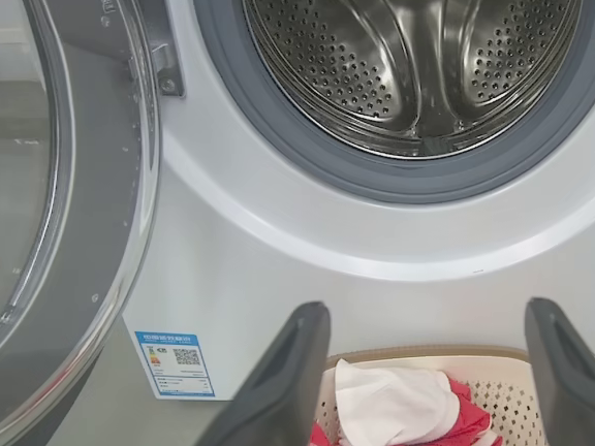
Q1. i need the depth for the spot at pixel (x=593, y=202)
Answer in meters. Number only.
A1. 0.438

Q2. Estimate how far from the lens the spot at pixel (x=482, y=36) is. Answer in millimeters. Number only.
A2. 434

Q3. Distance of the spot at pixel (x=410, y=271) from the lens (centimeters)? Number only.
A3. 52.4

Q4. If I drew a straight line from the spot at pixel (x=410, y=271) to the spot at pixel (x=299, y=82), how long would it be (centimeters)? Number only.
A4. 21.7

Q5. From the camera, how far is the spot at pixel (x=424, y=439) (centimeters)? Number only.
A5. 48.4

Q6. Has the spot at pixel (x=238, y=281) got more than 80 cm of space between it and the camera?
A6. No.

